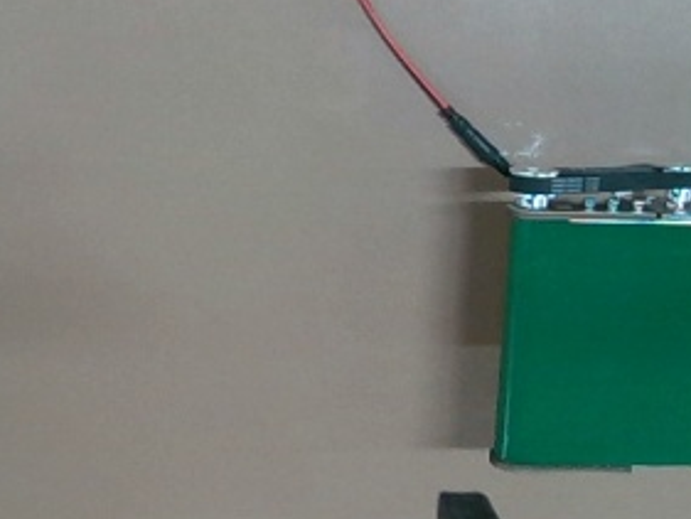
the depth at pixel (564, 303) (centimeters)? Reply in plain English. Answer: Looking through the camera, pixel (564, 303) is about 57.8 centimetres away.
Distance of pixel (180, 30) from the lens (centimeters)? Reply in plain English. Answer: In this image, the depth of pixel (180, 30) is roughly 56.9 centimetres.
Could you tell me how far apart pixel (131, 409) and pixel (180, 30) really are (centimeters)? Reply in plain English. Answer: The 3D distance between pixel (131, 409) and pixel (180, 30) comes to 24.9 centimetres.
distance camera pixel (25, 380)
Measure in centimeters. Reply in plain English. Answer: Pixel (25, 380) has a depth from the camera of 61.2 centimetres.
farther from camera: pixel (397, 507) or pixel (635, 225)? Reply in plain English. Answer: Seen from the camera, of pixel (397, 507) and pixel (635, 225) the further one is pixel (397, 507).
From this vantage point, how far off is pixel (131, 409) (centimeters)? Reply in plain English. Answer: In this image, the depth of pixel (131, 409) is roughly 62.8 centimetres.
